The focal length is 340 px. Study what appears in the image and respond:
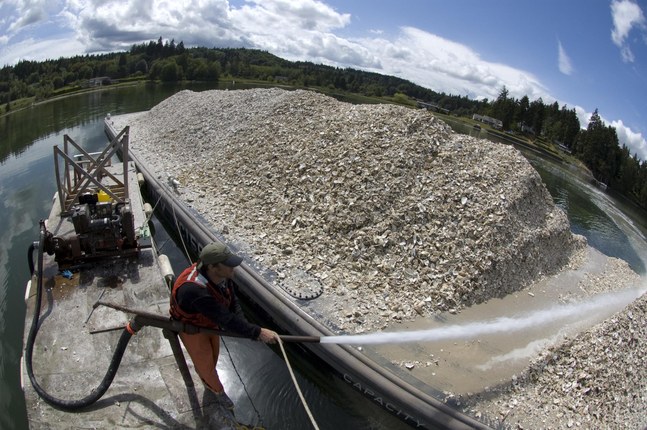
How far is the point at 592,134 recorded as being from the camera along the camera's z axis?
38.2 meters

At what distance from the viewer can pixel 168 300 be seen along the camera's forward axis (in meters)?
5.66

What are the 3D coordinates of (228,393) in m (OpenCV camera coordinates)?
(-1.51, 2.86, 5.48)

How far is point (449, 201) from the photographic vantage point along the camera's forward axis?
318 inches

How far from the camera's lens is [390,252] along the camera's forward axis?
24.4 feet

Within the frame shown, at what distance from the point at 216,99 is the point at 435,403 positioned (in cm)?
1720

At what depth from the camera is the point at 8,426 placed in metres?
4.85

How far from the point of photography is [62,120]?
2861 centimetres

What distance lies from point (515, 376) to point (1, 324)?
950 cm

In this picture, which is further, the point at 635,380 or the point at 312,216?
the point at 312,216

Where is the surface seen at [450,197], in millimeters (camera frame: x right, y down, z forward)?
(3007, -405, 8148)

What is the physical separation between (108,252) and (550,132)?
189ft

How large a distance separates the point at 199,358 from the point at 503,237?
680 centimetres

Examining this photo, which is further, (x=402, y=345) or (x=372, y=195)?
(x=372, y=195)

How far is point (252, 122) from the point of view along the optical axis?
1354cm

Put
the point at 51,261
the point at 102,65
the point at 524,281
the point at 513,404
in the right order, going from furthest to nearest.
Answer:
the point at 102,65, the point at 524,281, the point at 51,261, the point at 513,404

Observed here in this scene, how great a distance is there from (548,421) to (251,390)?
439cm

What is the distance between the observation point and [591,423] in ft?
15.6

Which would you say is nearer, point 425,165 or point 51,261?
point 51,261

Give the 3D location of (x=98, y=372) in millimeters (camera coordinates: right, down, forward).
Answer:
(-2811, 1971, 4289)

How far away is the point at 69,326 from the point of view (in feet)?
16.2

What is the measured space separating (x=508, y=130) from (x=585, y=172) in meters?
19.0

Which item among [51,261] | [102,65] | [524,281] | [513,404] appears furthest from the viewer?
[102,65]
